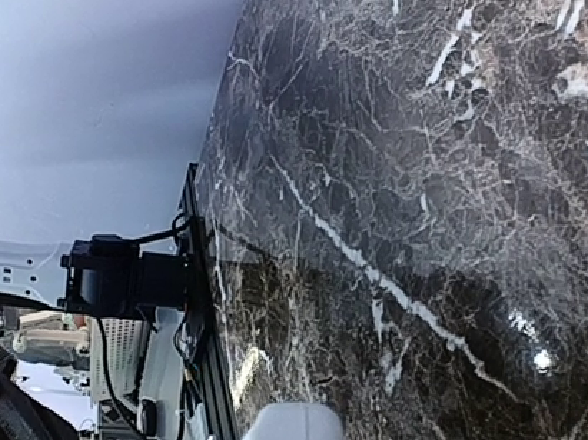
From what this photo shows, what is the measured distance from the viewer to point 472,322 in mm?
160

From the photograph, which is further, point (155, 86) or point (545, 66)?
point (155, 86)

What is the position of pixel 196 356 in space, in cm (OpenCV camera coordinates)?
(-10.2, 14.4, 49.5)

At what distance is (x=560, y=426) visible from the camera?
0.385 feet

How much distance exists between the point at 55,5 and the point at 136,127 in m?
0.20

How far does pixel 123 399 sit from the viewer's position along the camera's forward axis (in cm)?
104.7

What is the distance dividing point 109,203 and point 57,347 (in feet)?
2.81

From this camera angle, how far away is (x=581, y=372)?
4.55 inches

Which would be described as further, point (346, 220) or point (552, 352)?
point (346, 220)

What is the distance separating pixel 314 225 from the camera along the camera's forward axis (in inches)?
11.44

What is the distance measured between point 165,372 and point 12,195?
358 millimetres

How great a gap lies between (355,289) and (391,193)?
5.1 cm

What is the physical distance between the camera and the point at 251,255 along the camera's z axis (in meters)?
0.39

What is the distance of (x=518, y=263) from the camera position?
0.476 ft

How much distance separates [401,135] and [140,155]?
53.0 centimetres

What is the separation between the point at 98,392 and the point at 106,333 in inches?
9.24

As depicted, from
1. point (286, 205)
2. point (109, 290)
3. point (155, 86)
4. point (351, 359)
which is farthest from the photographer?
point (155, 86)

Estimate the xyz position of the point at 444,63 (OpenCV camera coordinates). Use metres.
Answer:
(0.063, -0.065, 0.192)

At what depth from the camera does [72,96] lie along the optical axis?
59.5cm

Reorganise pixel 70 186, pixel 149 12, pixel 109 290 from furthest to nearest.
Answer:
pixel 70 186 > pixel 149 12 > pixel 109 290

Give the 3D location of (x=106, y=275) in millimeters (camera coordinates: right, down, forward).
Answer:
(-194, 57, 481)

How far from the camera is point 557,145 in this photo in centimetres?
13.5

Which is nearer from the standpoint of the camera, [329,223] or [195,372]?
[329,223]
